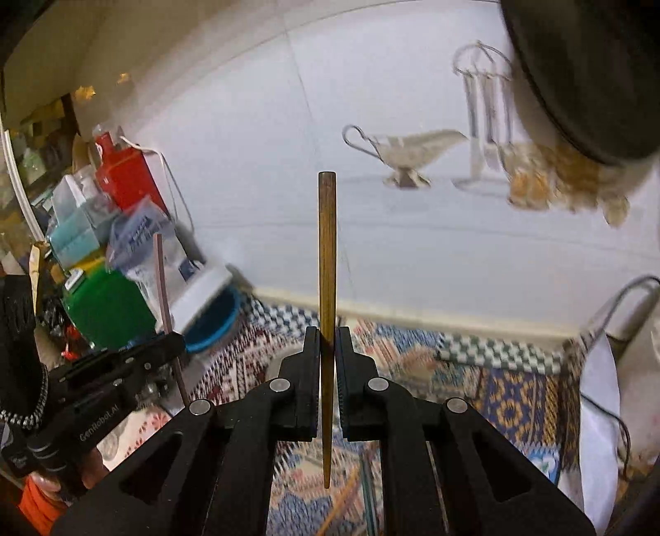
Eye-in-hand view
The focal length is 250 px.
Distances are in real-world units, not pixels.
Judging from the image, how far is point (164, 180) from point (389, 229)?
464 millimetres
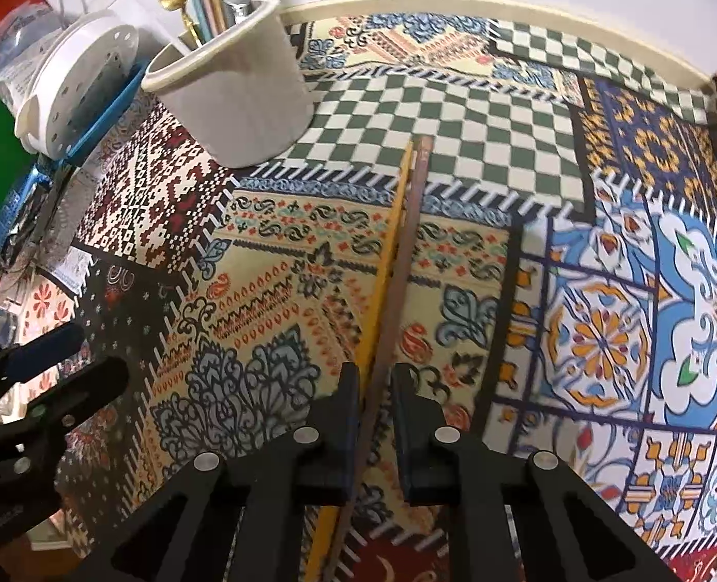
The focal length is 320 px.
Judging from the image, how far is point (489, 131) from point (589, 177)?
66 millimetres
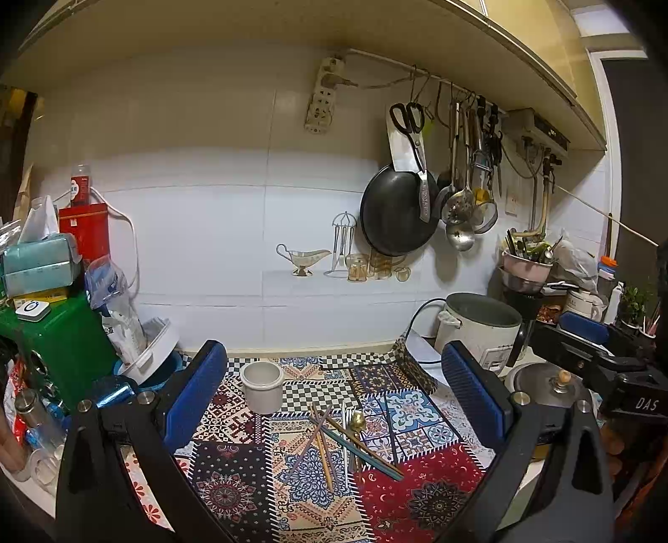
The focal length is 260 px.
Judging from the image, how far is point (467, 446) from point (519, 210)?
832 millimetres
